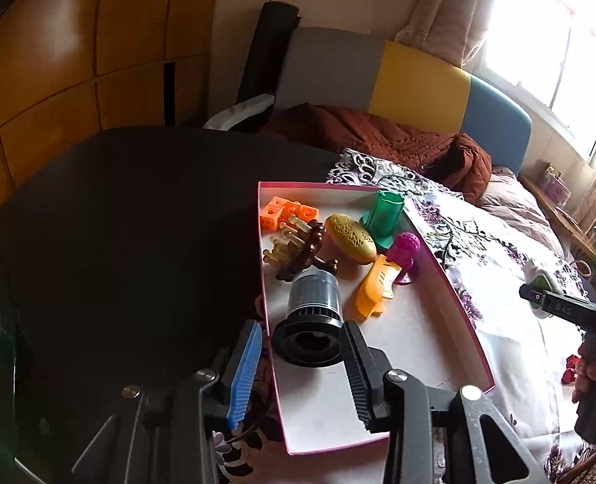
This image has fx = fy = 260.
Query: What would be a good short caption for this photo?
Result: Gripper jaws reach toward a box of colourful odds and ends.
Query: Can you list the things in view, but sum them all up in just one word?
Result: Assortment
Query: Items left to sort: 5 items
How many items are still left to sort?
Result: 5 items
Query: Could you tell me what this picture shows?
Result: A shallow pink-edged box of small colourful objects sits between a dark tabletop and a floral cloth, with gripper jaws in front and a bed behind.
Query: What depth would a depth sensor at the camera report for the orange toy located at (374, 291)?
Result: 21.7 centimetres.
